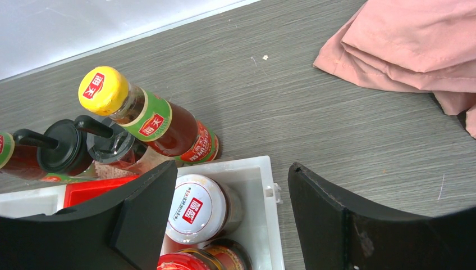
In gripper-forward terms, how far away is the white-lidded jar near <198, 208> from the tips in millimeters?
7

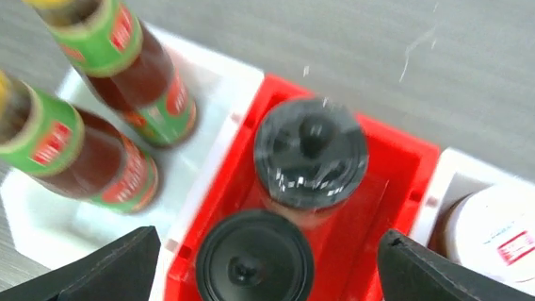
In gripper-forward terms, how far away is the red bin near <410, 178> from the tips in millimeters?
87

